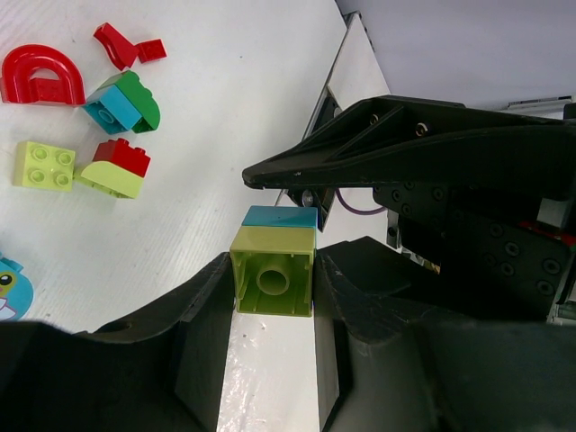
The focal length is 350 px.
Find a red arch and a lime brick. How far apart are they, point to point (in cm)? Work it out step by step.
Red arch: at (19, 87), depth ≈ 23.8 cm
Lime brick: at (45, 166), depth ≈ 24.6 cm
Gap in the image plane ≈ 5.5 cm
Depth gap = 24.6 − 23.8 = 0.8 cm
Distance = √(gap in the image plane² + depth gap²) = √(5.5² + 0.8²) = 5.6 cm
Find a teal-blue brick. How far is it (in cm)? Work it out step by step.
Position in the image: (261, 215)
Edge pixels: (246, 215), (316, 217)
Apparent size = √((316 − 246)² + (217 − 215)²) = 70 px
True size ≈ 3.1 cm
Depth = focal length × true size ÷ apparent size = 350 × 3.1 ÷ 70 = 15.5 cm
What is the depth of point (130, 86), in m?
0.279
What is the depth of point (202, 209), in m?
0.385
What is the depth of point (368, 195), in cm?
71.8
